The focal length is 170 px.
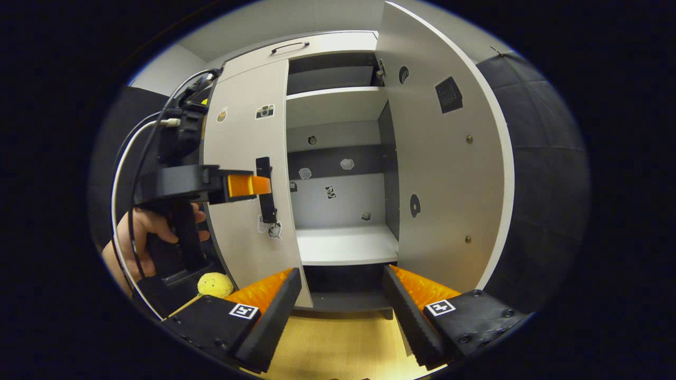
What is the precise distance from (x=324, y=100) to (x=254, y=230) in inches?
15.62

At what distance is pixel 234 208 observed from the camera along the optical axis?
313 millimetres

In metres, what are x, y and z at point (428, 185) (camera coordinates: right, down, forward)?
(0.115, -0.013, 0.197)

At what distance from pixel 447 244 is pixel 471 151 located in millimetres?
112

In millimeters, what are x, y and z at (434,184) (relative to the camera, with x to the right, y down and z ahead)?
(114, -13, 180)

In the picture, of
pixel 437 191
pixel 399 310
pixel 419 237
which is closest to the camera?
pixel 399 310

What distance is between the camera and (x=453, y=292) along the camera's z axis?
7.4cm

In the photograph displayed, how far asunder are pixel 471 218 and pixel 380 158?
48.8cm

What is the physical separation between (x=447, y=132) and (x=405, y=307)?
0.173 meters

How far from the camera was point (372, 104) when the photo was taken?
1.361 ft

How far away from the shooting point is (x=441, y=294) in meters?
0.076

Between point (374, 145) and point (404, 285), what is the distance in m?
0.543

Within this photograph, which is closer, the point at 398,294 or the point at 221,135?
the point at 398,294

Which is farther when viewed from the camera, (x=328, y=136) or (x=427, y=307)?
(x=328, y=136)

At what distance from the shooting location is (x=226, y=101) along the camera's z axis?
0.866 feet

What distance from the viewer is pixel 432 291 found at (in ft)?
0.274

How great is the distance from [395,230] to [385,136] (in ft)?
1.045

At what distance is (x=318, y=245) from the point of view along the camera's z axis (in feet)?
1.437

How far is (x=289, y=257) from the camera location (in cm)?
34.1

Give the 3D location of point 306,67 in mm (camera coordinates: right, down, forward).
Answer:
(-102, -449, 378)

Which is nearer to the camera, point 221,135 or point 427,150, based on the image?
point 427,150

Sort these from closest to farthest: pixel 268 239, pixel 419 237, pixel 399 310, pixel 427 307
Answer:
1. pixel 427 307
2. pixel 399 310
3. pixel 419 237
4. pixel 268 239

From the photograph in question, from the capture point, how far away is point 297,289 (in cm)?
13.0
